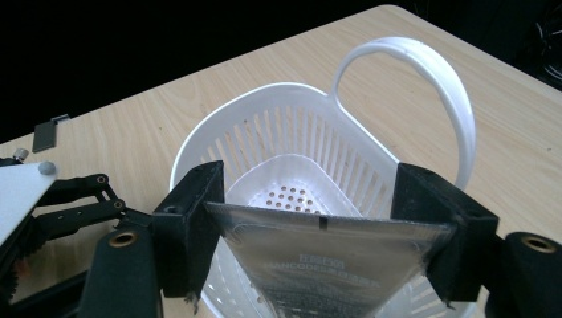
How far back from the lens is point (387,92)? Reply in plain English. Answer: That's 333 millimetres.
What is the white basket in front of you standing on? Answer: The white basket is standing on a light wood-grain table.
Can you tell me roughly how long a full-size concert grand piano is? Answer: About 2.7 metres
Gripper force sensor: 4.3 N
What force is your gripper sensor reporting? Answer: My gripper sensor is reporting a force of 4.3 N.
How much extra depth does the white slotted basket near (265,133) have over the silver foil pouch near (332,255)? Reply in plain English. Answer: Around 144 millimetres, I think.
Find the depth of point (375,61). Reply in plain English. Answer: Estimated at 369 millimetres.
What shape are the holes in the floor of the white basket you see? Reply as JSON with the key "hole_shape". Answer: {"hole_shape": "round"}
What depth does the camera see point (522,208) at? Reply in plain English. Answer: Approximately 237 millimetres.
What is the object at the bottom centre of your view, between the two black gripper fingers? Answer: It is a shiny silver-grey pouch with faint printing on it.
